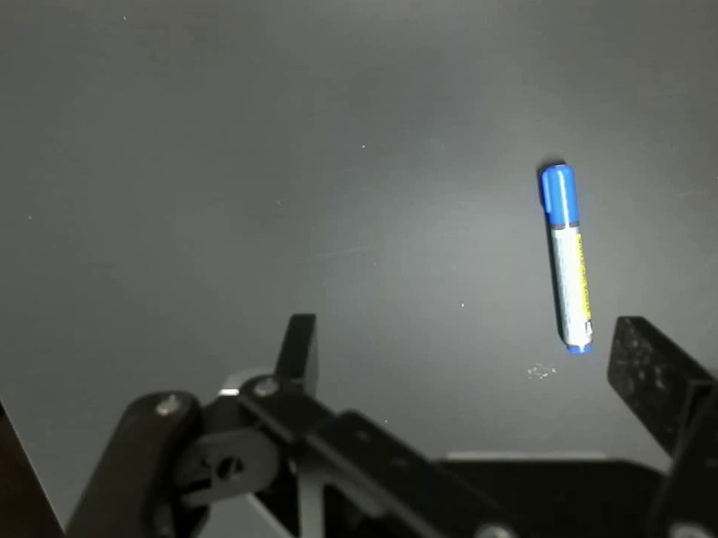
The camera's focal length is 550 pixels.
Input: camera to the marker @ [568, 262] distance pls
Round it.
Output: Roughly 36 cm from the viewpoint.
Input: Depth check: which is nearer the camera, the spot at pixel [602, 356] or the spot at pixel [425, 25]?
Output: That would be the spot at pixel [425, 25].
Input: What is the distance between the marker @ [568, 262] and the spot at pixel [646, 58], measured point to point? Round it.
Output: Just about 13 cm.
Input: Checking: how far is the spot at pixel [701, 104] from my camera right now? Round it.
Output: Roughly 34 cm.
